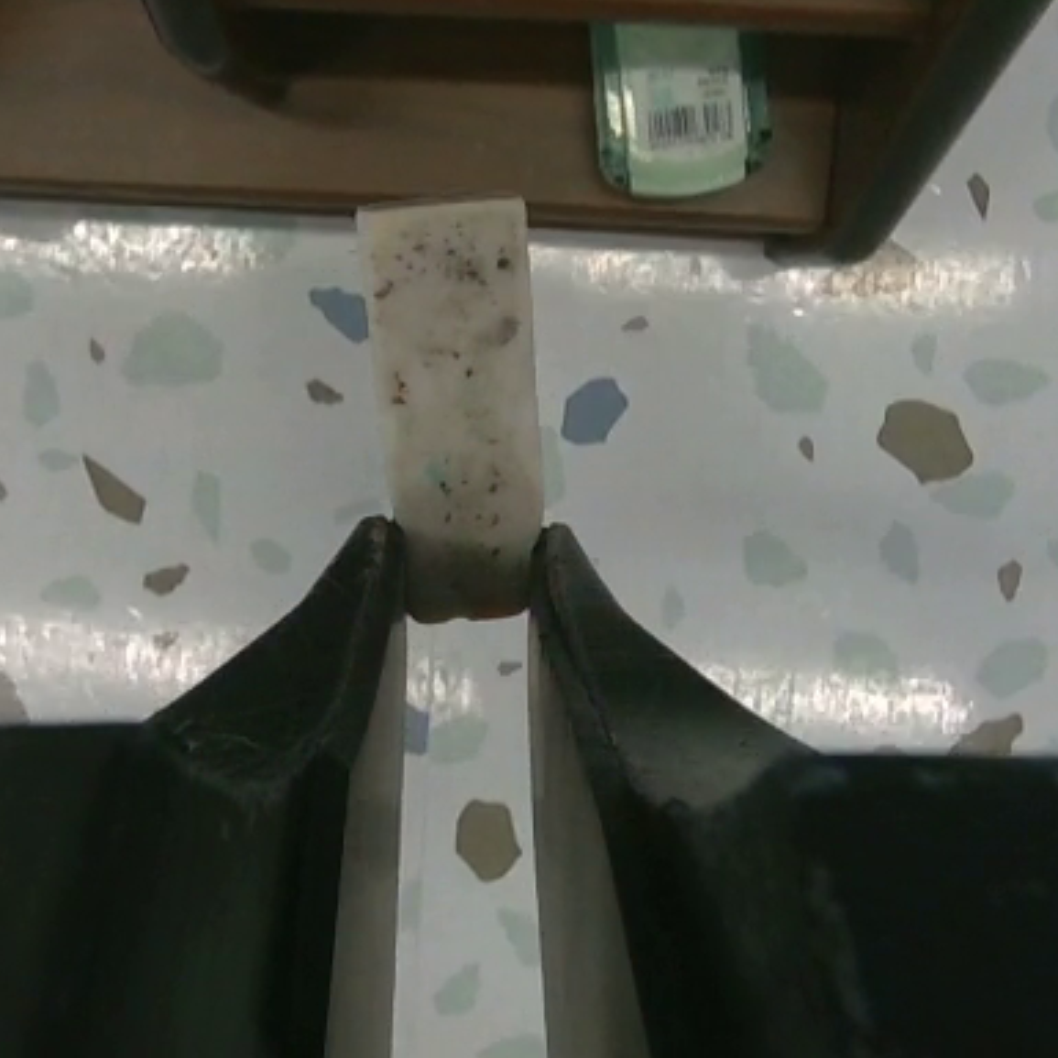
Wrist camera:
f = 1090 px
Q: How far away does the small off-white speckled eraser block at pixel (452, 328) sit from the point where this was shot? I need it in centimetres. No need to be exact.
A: 13
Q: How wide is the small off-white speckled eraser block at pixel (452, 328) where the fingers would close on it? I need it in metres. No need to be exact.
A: 0.02
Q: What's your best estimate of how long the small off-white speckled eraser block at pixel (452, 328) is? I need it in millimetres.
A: 49
